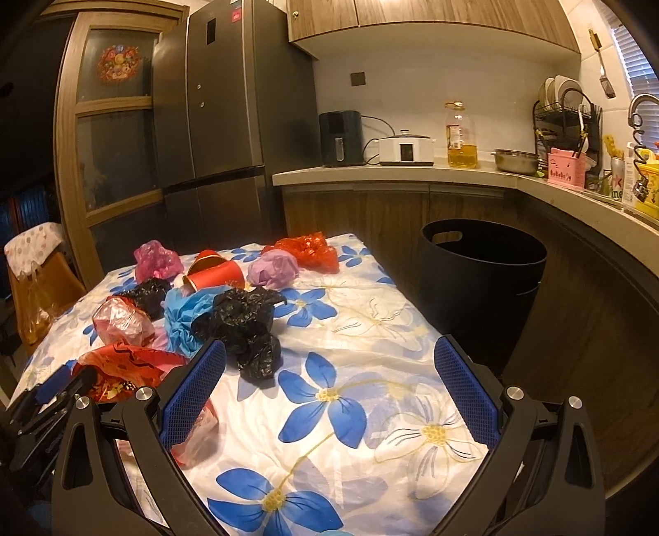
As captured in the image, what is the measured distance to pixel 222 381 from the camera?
0.238m

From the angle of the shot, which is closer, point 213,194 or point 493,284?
point 493,284

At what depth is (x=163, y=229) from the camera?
1.297m

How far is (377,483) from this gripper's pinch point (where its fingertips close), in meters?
0.133

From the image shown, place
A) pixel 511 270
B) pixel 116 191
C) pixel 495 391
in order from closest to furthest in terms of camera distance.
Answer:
1. pixel 495 391
2. pixel 511 270
3. pixel 116 191

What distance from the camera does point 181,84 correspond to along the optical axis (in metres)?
0.846

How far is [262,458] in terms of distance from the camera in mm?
167

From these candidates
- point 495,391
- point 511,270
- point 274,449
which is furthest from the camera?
point 511,270

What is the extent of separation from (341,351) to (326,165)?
3.897 feet

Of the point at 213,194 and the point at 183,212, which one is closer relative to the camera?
the point at 213,194

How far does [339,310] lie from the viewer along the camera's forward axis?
0.345m

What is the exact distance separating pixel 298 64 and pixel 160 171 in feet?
3.206

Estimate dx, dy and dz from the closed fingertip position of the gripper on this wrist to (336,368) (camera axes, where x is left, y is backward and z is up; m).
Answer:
(-0.008, -0.120, -0.065)

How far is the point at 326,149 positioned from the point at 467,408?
4.320ft

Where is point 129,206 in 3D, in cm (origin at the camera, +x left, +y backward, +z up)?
(107.5, -103.9, 34.1)

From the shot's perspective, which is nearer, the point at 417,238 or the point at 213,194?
the point at 417,238

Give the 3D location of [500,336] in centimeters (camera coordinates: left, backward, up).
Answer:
(-25.9, -30.8, -10.0)

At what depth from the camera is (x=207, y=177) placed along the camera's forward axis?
1020mm

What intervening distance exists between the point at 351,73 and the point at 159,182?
1.304 m

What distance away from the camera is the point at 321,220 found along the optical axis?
1.066 m

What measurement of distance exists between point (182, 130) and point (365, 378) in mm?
1305

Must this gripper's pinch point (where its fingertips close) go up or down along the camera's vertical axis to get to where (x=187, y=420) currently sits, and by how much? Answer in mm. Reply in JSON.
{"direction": "down", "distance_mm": 18}

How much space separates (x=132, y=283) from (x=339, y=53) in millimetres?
1587

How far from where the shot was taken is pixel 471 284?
29.4 cm

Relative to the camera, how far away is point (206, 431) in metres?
0.183

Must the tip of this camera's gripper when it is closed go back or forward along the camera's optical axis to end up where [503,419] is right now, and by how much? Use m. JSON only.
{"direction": "back", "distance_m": 0.074}

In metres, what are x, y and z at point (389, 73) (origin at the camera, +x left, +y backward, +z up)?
(-0.357, -1.124, 1.141)
